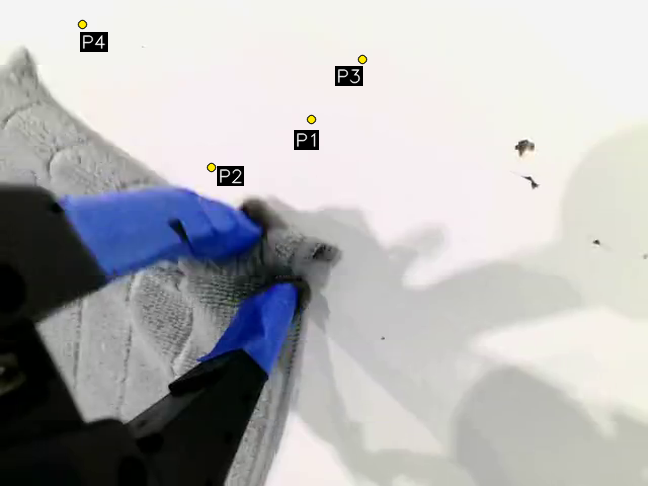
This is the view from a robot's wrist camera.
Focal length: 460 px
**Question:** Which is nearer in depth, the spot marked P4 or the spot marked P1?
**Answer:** The spot marked P1.

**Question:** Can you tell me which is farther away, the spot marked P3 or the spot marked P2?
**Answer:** The spot marked P2.

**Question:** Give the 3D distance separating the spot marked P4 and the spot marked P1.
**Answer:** 9 cm.

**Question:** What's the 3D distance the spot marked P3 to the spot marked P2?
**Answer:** 6 cm.

